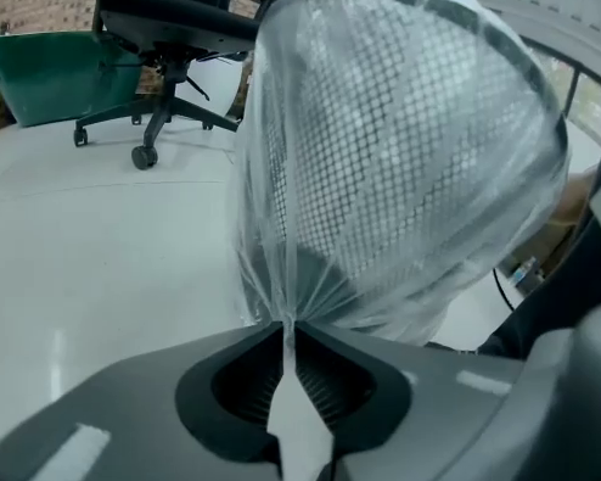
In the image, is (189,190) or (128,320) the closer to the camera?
(128,320)

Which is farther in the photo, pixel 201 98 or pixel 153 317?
pixel 201 98

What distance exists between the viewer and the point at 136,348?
0.134 meters

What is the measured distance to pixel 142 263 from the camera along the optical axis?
207mm

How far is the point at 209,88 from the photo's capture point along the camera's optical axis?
89.3cm

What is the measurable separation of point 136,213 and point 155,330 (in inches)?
9.06

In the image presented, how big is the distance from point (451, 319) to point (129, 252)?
652mm

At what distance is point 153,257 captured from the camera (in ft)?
0.725

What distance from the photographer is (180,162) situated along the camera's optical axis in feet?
1.514

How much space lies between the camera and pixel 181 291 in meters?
0.205

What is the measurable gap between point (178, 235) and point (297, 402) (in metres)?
0.289

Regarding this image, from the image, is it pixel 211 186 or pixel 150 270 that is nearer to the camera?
pixel 150 270

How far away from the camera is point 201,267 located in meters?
0.243

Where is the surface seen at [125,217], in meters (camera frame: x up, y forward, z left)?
(0.040, 0.247, 0.309)

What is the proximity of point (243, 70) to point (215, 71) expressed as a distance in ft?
2.461

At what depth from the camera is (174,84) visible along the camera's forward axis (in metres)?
0.453

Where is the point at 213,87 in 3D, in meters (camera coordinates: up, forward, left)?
(1.000, 0.907, 0.555)
